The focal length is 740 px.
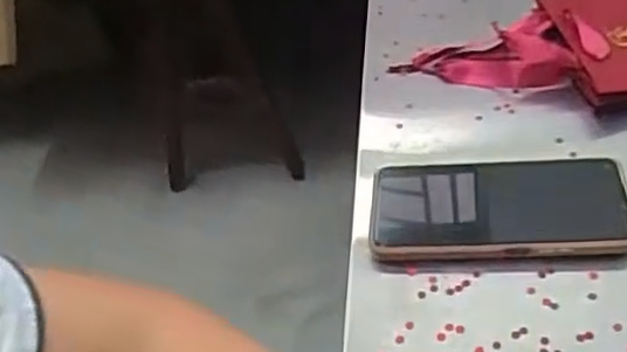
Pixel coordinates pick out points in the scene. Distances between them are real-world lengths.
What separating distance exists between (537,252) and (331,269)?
1.231m

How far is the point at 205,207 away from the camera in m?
1.743

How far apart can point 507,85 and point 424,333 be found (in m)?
0.230

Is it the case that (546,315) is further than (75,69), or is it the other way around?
(75,69)

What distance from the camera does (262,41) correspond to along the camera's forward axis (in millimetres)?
1540

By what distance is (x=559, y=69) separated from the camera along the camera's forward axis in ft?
1.776

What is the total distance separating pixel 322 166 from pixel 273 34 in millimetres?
300

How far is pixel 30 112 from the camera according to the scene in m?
1.876

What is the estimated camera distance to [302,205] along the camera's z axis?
1.655 meters

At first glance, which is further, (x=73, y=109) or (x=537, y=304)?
(x=73, y=109)

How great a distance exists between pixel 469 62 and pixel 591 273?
210 mm

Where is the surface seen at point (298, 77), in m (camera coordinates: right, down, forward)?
(-0.029, -0.203, 1.548)

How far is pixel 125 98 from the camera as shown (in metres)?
1.787

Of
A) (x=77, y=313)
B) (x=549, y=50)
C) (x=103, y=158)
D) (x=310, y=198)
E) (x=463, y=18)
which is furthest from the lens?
(x=103, y=158)

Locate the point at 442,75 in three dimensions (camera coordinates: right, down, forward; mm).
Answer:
(103, -80, 584)

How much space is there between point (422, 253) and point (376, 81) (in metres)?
0.192

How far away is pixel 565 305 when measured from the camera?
0.422m

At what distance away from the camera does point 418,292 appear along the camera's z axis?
1.475ft

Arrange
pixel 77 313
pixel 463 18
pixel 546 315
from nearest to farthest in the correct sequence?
pixel 77 313
pixel 546 315
pixel 463 18

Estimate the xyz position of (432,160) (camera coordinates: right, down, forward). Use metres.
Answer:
(0.081, -0.010, 0.502)

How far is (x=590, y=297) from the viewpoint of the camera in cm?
42.3

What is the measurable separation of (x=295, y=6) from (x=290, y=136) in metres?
0.296

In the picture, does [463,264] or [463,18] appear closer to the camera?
[463,264]
